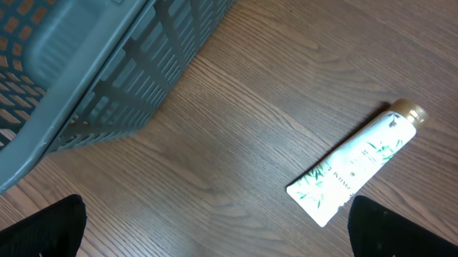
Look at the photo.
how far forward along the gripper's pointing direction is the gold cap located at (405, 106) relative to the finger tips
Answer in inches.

Roughly 9.9 in ahead of the tips.

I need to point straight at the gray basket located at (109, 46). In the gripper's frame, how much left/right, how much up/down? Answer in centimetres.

It's 5.7 cm to the left and 4.9 cm up in the gripper's frame.

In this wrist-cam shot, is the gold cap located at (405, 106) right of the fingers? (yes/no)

Yes

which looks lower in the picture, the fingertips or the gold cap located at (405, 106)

The fingertips are lower in the picture.

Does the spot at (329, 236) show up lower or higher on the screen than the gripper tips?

The spot at (329, 236) is lower in the photo.

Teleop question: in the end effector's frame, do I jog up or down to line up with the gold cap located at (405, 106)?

In gripper coordinates, pointing straight at the gold cap located at (405, 106) requires the gripper to move down.

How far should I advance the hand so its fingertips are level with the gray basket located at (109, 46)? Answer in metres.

Around 0.073 m forward.

